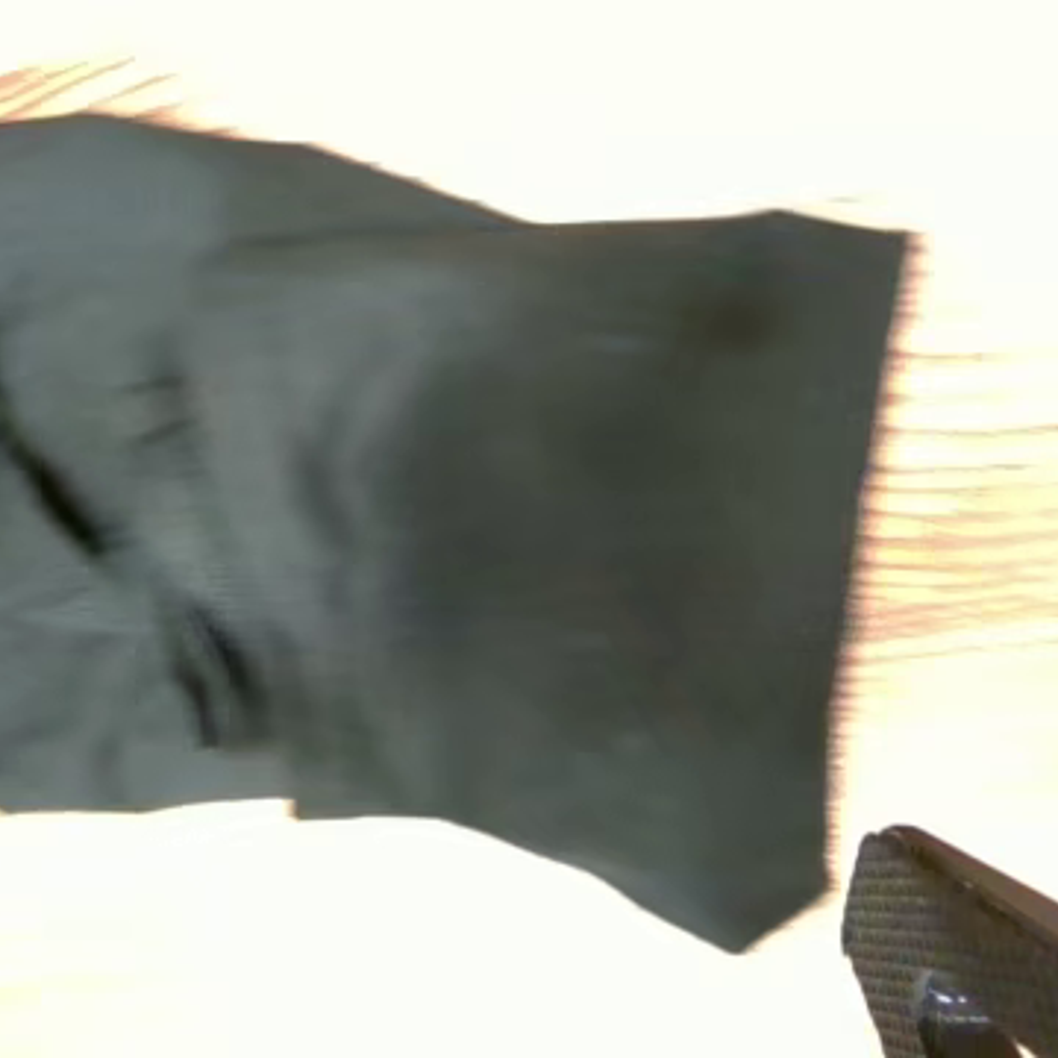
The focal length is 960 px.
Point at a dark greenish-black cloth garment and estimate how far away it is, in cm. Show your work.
Location: (95, 465)
Endpoints: (145, 806), (192, 137)
Apparent size = sqrt((192 - 145)^2 + (806 - 137)^2) = 671 px
True size: about 19.7 cm
Depth = focal length * true size / apparent size = 960 * 19.7 / 671 = 28.2 cm
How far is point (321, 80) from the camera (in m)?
0.23
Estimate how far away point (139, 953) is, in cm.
33.7
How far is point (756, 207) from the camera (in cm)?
22.0
